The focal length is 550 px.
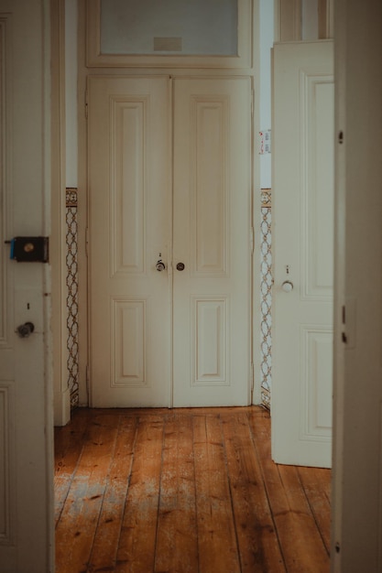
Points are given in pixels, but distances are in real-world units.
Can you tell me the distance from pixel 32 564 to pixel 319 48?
270 centimetres

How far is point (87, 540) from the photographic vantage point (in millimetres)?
2283

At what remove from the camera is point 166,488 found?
279cm

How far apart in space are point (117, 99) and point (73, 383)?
2.12m

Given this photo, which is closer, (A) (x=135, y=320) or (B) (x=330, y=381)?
(B) (x=330, y=381)

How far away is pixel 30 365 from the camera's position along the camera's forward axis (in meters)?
1.83

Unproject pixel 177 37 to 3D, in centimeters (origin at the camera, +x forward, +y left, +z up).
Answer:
(405, 10, 183)

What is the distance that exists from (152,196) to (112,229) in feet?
1.27

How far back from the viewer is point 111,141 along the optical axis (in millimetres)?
4055

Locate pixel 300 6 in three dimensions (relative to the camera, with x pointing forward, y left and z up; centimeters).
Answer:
(325, -65, 165)

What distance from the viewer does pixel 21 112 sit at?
1789 mm

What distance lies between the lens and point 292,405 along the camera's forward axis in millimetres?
3020

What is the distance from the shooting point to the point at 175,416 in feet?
13.1

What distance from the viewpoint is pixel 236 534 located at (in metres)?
2.34

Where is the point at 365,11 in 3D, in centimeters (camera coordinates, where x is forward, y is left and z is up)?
(163, -51, 81)

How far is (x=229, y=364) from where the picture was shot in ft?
13.6

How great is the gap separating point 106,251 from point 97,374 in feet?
3.05

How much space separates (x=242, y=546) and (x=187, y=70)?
3212mm

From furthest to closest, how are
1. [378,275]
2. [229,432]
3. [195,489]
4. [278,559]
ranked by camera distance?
[229,432] → [195,489] → [278,559] → [378,275]

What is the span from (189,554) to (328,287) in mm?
1503

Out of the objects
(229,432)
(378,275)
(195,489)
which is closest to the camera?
(378,275)

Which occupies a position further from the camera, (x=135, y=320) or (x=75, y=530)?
(x=135, y=320)
